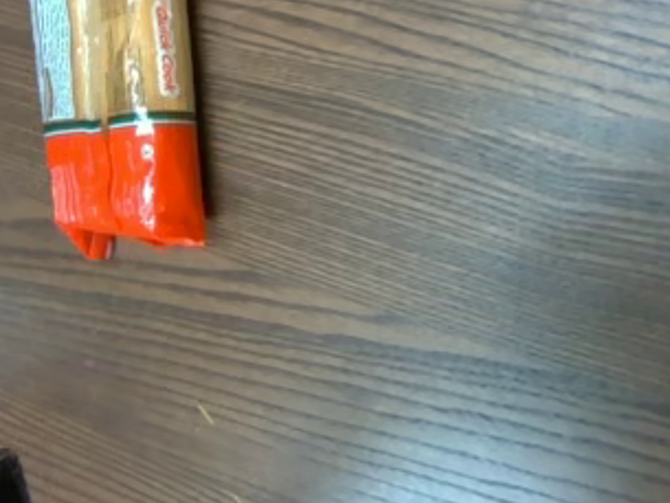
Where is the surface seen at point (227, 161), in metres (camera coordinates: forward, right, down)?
(0.357, -0.053, -0.045)

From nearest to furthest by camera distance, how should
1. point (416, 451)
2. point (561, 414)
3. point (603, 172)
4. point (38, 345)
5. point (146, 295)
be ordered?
point (603, 172), point (561, 414), point (416, 451), point (146, 295), point (38, 345)

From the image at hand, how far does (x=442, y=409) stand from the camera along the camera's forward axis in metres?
0.331

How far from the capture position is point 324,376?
1.159 ft

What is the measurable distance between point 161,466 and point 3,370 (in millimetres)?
120

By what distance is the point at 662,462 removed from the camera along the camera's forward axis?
29.5cm

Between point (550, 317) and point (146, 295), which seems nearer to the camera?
point (550, 317)

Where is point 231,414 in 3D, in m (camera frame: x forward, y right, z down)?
(0.378, -0.053, 0.085)

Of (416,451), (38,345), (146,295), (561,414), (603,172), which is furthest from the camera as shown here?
(38,345)

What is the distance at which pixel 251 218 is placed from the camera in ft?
1.169

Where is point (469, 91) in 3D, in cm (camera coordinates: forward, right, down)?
(30.4, 5.9, -7.0)

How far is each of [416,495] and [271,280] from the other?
0.125 metres

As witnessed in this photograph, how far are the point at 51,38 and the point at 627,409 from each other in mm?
312

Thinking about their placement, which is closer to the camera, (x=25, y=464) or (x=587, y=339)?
(x=587, y=339)

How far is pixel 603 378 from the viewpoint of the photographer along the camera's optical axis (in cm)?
30.0

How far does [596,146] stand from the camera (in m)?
0.287

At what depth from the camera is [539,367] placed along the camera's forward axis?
1.017ft

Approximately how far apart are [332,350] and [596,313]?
0.125m

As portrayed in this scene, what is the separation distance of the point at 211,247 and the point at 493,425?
16.3 cm

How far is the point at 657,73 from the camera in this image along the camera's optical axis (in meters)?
0.274

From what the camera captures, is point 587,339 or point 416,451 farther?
point 416,451

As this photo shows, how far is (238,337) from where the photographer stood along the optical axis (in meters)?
0.369

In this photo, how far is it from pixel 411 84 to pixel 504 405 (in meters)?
0.149
